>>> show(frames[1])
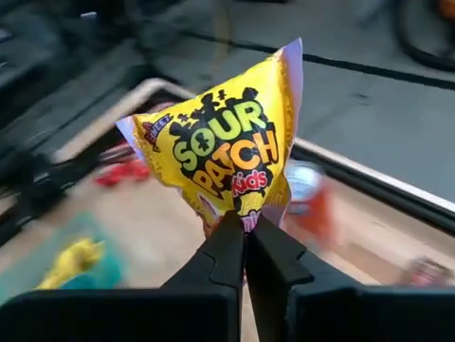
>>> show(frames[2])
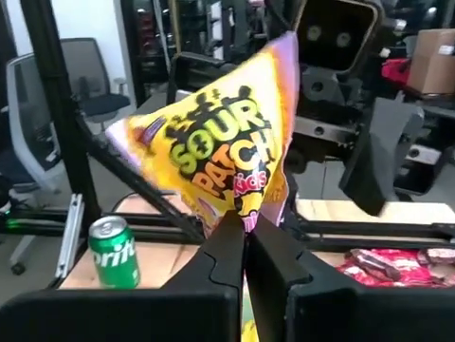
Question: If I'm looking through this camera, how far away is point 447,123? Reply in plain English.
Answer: From the lens, point 447,123 is about 0.19 metres away.

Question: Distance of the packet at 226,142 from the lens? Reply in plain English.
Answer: Measured from the camera, the packet at 226,142 is 0.10 metres away.

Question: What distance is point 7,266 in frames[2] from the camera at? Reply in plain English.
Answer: Looking through the camera, point 7,266 in frames[2] is about 1.72 metres away.

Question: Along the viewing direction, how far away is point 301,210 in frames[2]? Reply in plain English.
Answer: Relative to the camera, point 301,210 in frames[2] sits at a depth of 0.70 metres.

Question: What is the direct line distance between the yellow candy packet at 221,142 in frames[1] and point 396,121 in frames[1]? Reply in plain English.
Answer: The actual distance between the yellow candy packet at 221,142 in frames[1] and point 396,121 in frames[1] is close to 1.75 metres.

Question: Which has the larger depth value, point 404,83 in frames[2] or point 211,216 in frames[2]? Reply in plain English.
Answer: When point 404,83 in frames[2] and point 211,216 in frames[2] are compared by camera distance, the farther is point 404,83 in frames[2].

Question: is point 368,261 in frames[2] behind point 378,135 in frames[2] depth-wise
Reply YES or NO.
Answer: YES

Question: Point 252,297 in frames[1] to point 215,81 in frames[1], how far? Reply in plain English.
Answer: The distance separating point 252,297 in frames[1] and point 215,81 in frames[1] is roughly 2.44 metres.

